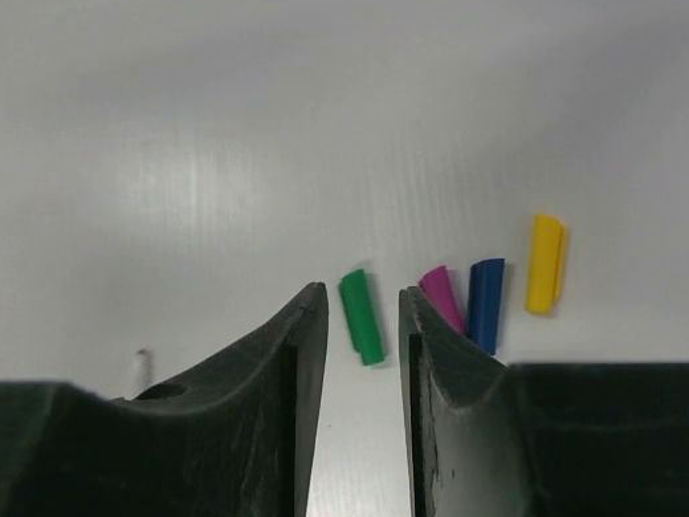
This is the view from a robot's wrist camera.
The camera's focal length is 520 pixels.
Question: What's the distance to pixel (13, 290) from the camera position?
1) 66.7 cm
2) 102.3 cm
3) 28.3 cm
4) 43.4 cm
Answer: 3

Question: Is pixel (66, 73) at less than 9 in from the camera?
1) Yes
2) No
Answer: 2

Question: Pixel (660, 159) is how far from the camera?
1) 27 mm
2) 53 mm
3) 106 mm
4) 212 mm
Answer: 4

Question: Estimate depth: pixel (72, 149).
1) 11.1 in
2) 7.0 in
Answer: 1

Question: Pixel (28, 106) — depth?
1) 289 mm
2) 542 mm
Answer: 1

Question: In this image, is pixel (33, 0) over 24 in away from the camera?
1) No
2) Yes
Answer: 1

